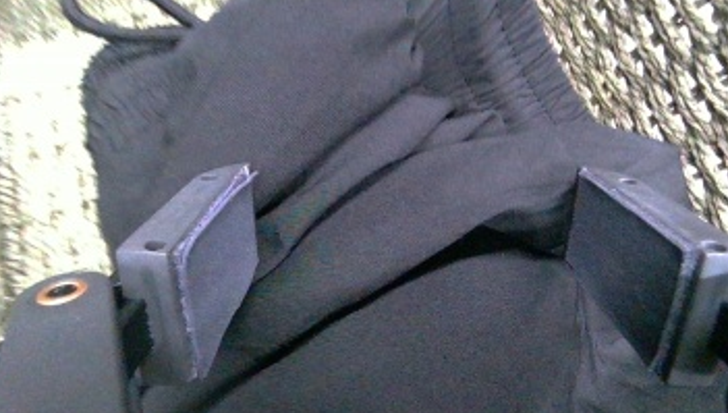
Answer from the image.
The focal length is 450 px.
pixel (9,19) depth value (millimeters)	200
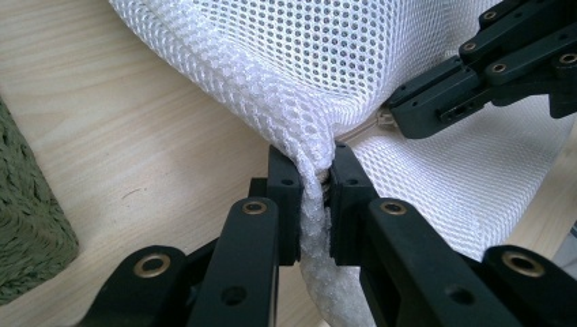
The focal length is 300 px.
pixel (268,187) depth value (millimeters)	83
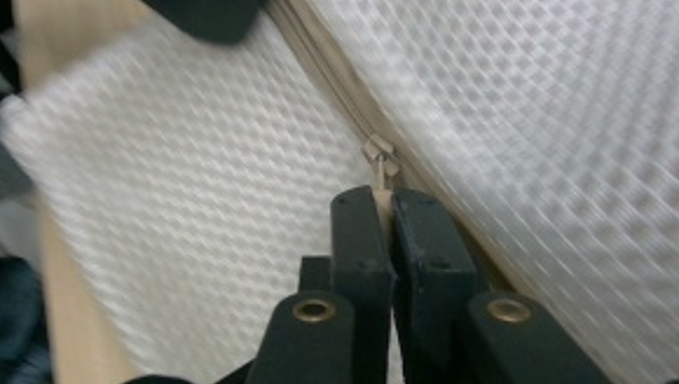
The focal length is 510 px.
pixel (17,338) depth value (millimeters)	214
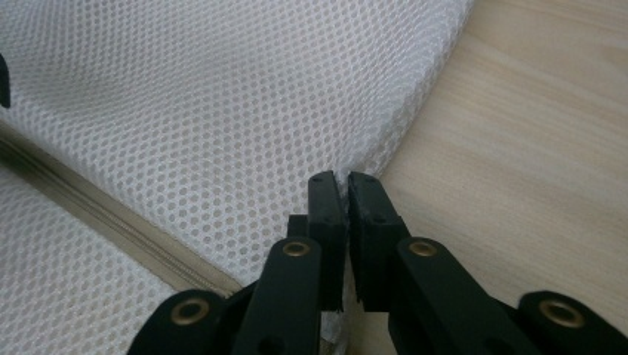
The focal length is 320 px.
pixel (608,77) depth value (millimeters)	128
